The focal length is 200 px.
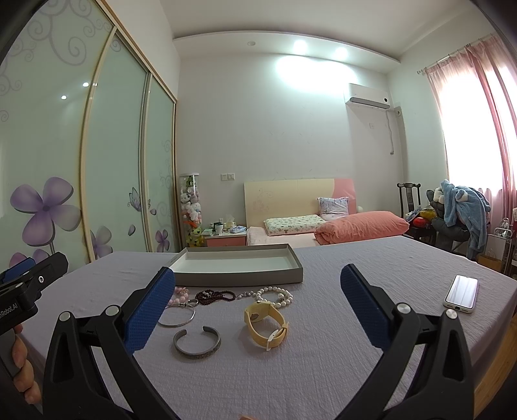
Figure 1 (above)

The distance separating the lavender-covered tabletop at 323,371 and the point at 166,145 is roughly 8.3 feet.
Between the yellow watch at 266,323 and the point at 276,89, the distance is 9.4 feet.
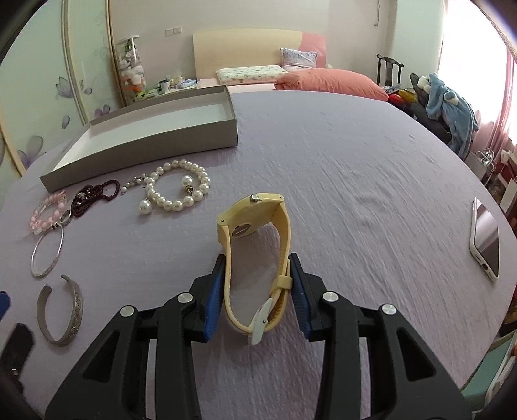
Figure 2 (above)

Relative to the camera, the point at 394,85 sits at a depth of 5.7 feet.
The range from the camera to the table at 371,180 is 0.6 feet.
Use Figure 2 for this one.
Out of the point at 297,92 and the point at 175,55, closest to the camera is the point at 297,92.
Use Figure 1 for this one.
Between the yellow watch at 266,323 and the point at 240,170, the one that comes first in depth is the yellow watch at 266,323.
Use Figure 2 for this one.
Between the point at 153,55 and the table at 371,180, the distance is 7.8 feet.
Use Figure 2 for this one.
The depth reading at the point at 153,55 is 4.6 feet.
